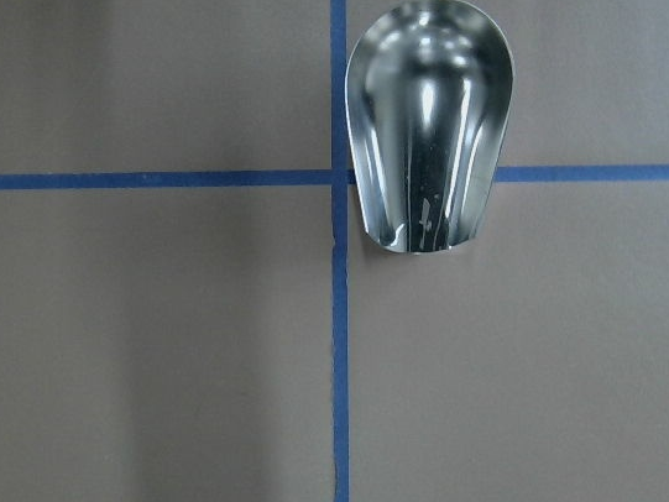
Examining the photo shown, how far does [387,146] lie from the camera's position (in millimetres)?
341

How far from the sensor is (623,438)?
1.214 ft

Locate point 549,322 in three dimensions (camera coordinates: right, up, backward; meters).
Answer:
(0.138, -0.045, -0.370)

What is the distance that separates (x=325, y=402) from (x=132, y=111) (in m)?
0.227

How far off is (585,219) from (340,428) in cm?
20.7

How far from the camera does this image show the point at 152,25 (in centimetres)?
36.9

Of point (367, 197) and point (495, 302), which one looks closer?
point (367, 197)

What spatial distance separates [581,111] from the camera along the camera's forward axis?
1.210 feet

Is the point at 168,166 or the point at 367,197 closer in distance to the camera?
the point at 367,197

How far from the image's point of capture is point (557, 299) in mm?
370

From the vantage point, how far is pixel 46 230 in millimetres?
369

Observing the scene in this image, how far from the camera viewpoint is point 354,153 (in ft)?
1.119

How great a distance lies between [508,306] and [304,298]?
0.430 feet

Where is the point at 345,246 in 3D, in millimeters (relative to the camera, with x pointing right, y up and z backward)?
(7, 3, -370)

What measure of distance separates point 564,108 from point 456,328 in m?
0.157

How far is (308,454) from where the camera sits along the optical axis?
370 mm

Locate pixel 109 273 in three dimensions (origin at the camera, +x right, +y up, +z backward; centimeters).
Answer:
(-14.7, -1.5, -36.9)

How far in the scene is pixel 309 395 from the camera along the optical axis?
370 millimetres

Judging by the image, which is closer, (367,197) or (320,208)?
(367,197)

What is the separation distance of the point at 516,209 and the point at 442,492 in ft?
0.616

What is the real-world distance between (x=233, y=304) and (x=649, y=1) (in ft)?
1.088
